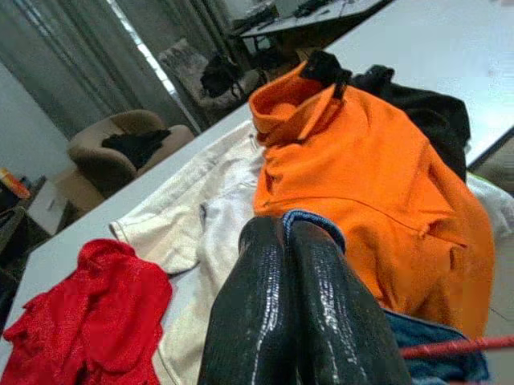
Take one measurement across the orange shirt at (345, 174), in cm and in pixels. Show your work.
True span ≈ 34.6 cm
Edges: (250, 104), (491, 281)
Span in the image = √((491 − 250)² + (281 − 104)²) = 299 px
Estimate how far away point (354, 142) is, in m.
0.359
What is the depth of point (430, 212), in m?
0.304
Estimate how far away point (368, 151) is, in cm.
35.2
